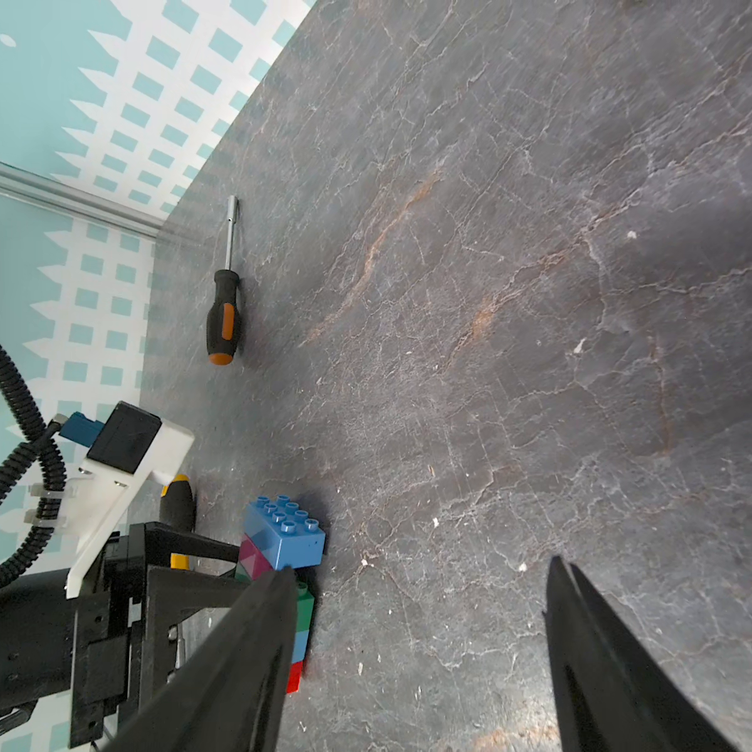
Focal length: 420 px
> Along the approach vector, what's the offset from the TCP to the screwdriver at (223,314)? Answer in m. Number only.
0.341
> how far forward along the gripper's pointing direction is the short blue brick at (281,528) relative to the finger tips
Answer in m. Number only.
0.142
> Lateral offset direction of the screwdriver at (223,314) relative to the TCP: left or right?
left
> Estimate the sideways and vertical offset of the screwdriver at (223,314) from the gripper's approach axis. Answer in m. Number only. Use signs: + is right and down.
-0.197, 0.062
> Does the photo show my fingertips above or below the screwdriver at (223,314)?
below
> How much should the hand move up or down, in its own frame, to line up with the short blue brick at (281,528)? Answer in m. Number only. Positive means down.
0.128
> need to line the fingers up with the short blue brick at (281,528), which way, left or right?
left
